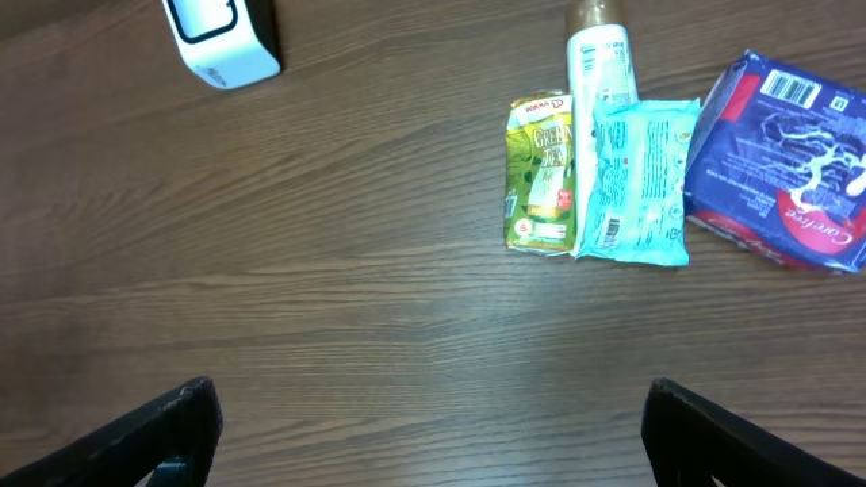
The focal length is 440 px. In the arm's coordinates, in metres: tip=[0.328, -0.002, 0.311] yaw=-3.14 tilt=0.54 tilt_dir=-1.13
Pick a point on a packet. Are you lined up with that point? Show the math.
Packet: at (636, 210)
Where the gripper would land: (517, 299)
Error right in the image ~ 0.094 m
Error up in the image ~ 0.075 m
Image right, in the arm's axes = (cos(yaw), sin(yaw)) = (cos(-3.14), sin(-3.14)) = (-1.000, -0.002)
Image up, in the arm's axes = (-sin(yaw), cos(yaw)) = (0.002, -1.000)
Move = error right * image right + error up * image up = 0.094 * (-1.000, -0.002) + 0.075 * (0.002, -1.000) = (-0.094, -0.075) m
Target = tip + move = (0.328, -0.002) + (-0.094, -0.075) = (0.234, -0.077) m
Length of the move = sqrt((-0.094)**2 + (-0.075)**2) = 0.120 m
Lined up (within 0.02 m)? 0.120 >= 0.02, so no
